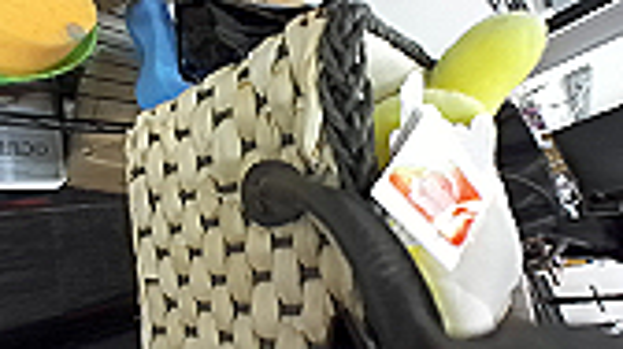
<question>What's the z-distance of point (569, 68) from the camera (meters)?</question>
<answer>1.76</answer>
